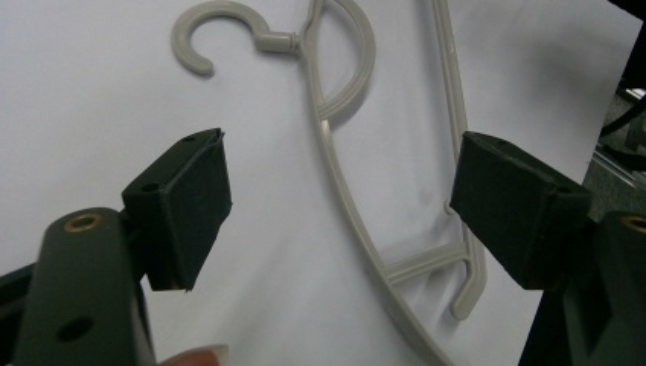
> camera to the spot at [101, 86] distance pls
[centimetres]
19.7cm
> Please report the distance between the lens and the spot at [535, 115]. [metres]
0.259m
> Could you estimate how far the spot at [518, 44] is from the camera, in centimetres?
28.8cm
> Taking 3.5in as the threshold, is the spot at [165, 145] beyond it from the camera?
yes
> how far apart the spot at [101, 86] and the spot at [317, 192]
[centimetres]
14.5cm
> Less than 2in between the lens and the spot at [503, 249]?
no
